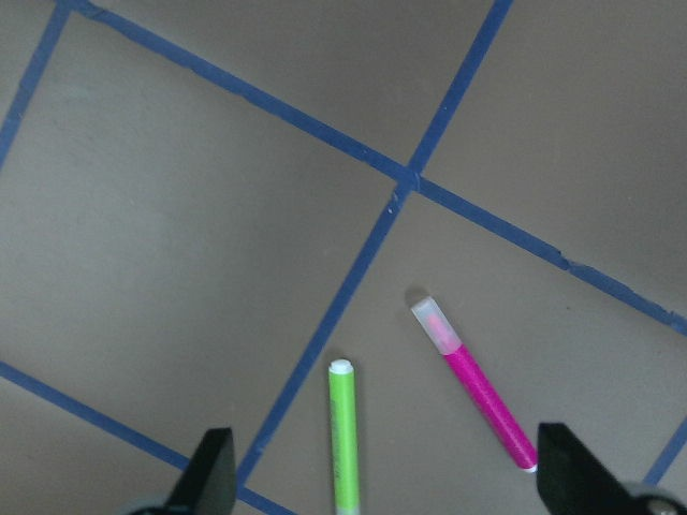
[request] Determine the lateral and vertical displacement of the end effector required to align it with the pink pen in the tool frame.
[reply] It needs 1.5 inches right and 0.2 inches up.
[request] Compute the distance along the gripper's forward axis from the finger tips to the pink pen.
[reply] 6.1 inches.
